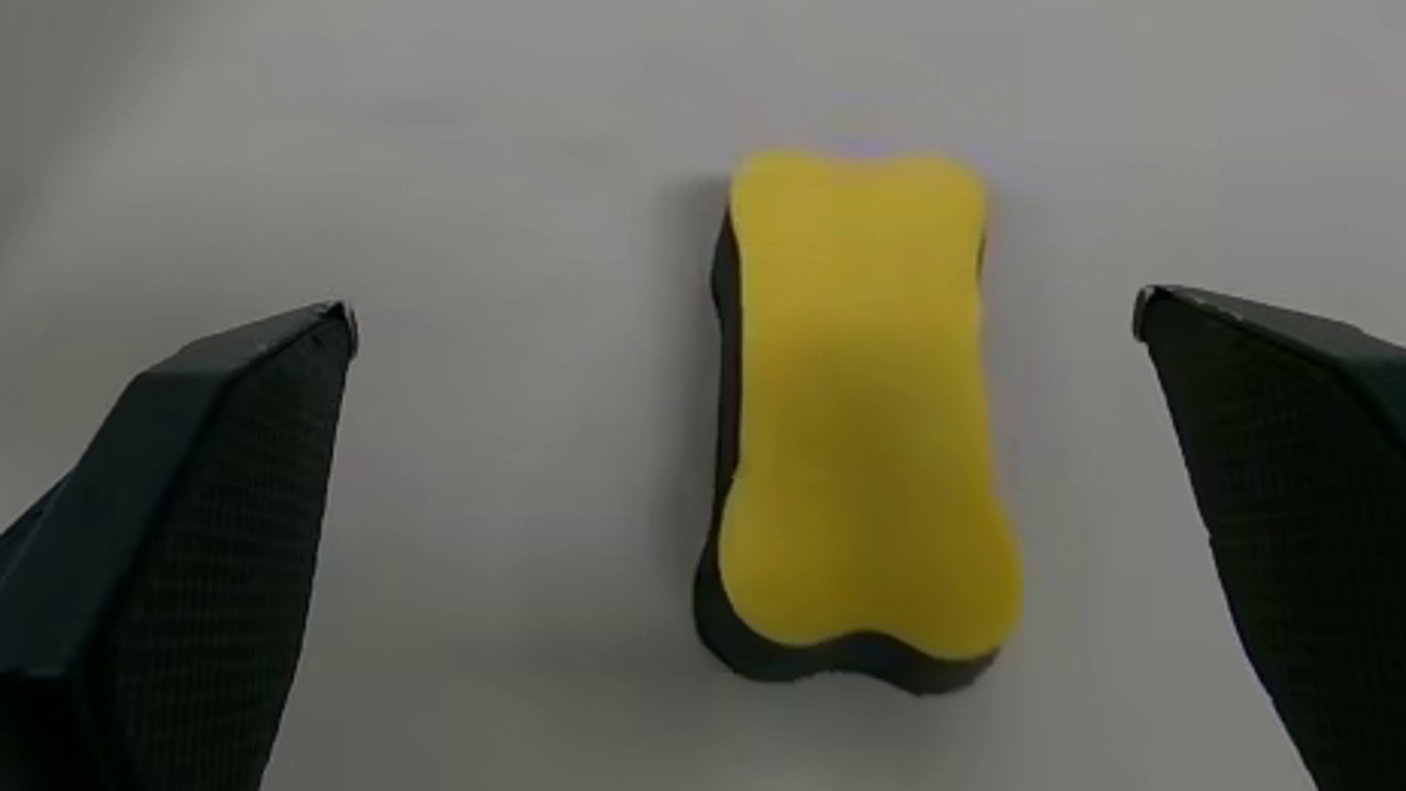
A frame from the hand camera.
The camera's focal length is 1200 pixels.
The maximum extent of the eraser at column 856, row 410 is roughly 69 millimetres.
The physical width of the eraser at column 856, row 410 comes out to 34 millimetres.
